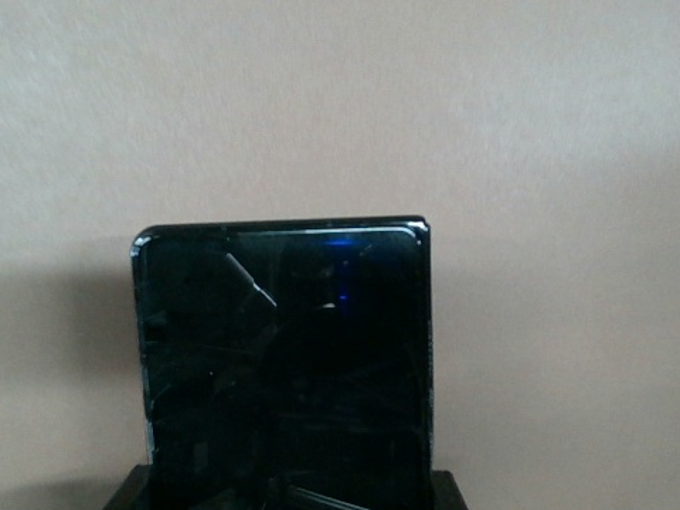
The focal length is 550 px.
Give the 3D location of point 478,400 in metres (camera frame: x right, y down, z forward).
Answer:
(0.049, 0.052, 0.194)

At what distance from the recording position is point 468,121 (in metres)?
0.184

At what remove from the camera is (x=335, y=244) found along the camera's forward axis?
0.411 ft

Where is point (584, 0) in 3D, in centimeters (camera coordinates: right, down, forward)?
(8.5, -8.9, 19.7)

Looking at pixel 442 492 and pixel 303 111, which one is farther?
pixel 303 111

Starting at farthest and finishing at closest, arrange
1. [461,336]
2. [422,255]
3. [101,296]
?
[461,336], [101,296], [422,255]

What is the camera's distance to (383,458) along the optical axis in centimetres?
13.0

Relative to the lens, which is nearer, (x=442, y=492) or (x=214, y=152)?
(x=442, y=492)

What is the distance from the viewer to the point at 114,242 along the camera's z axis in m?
0.148

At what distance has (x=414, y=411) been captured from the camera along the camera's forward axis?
129mm

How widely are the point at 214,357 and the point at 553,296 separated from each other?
131 mm

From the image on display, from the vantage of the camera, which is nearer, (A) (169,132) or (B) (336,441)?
(B) (336,441)

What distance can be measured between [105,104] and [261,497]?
0.109m

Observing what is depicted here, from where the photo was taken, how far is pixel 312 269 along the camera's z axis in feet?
0.412

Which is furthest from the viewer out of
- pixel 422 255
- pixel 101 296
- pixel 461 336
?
pixel 461 336

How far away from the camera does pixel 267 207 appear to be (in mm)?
162

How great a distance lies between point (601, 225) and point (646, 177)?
2.8 cm

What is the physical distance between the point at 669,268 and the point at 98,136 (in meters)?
0.215

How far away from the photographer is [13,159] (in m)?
0.138

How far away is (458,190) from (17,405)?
0.146 meters

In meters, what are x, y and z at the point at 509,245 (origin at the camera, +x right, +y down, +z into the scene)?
(0.059, -0.003, 0.194)

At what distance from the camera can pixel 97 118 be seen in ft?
0.474

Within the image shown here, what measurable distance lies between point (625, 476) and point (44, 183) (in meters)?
0.238
